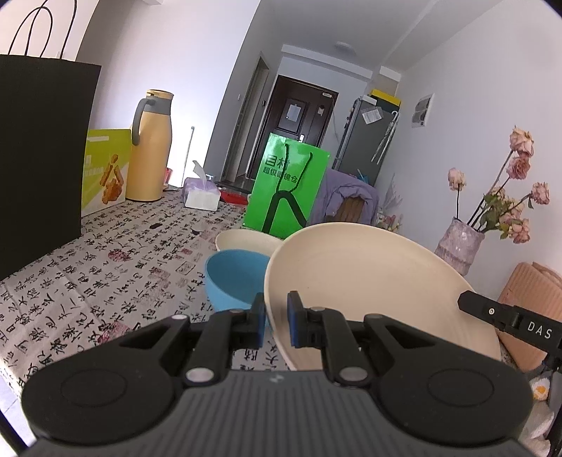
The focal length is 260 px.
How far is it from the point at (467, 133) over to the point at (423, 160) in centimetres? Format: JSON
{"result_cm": 64.3}
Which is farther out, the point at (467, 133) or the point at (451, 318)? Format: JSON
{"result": "point at (467, 133)"}
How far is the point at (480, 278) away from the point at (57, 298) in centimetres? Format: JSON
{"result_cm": 141.4}
